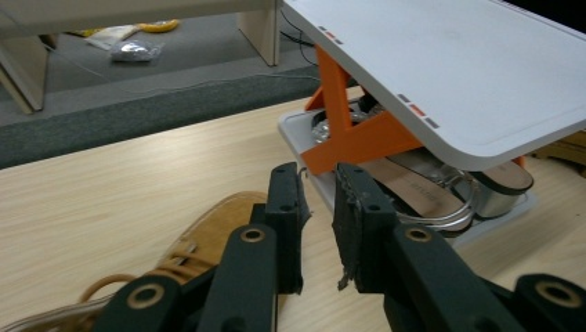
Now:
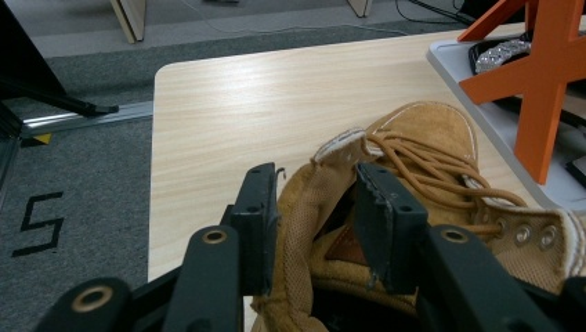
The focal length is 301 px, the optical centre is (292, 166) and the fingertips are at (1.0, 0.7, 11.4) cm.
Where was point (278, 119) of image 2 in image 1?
[114, 221]
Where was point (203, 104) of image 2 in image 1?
[33, 215]
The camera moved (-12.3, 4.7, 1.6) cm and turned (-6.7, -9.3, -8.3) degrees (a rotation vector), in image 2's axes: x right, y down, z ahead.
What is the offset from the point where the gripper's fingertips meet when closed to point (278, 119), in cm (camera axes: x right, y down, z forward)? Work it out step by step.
Match in image 1: (114, 221)
Lens distortion: small
Without the rotation = (114, 221) rotated by (6.7, 9.3, 8.3) degrees = (173, 162)
Shift in x = 173 - 278 = -105 px
Pixels from centre = 173 - 292 = -119 px
Depth = (focal length * move right - pixels from centre * move ahead) / shift = (301 * (-12.3) - (-119) * 1.6) / (-105) = (-3702.3 - (-190.4)) / (-105) = -3511.9 / (-105) = 33.4 cm
Right of the camera = (x - centre x) * depth / focal length = (278 - 292) * 33.4 / 301 = -1.6 cm
Down from the camera = (y - centre y) * depth / focal length = (119 - 166) * 33.4 / 301 = -5.2 cm
From the fingertips = (right, down, depth) - fingertips = (-1.6, -5.2, 33.4) - (1.0, 0.7, 11.4) = (-2.6, -5.9, 22.0) cm
Between the fingers? no
